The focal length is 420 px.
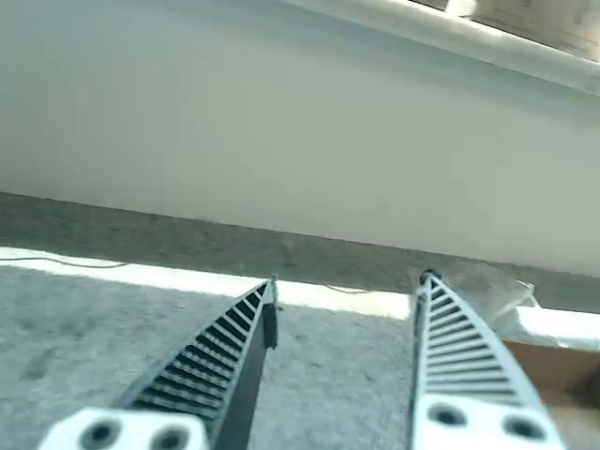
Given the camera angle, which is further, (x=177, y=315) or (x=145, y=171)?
(x=145, y=171)

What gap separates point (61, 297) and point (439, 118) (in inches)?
16.05

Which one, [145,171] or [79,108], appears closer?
[79,108]

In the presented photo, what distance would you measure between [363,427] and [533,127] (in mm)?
397

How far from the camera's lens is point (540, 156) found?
517mm

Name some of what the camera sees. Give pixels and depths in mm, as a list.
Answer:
- pale wall [280, 122]: 447 mm

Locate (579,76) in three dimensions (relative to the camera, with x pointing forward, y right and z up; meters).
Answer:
(0.436, 0.289, 0.153)

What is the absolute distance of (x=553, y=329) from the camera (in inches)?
18.72

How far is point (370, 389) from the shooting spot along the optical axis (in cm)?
32.8

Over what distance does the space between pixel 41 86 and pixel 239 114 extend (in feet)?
0.603

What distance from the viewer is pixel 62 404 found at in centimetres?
25.3

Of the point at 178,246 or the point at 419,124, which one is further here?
the point at 419,124

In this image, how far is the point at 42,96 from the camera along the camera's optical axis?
0.399 meters

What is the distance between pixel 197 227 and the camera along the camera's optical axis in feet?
1.540

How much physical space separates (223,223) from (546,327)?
383 mm

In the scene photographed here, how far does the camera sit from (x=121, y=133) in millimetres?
428

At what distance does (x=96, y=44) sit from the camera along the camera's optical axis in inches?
15.12

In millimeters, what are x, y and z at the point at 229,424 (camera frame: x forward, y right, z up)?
(84, -14, -39)
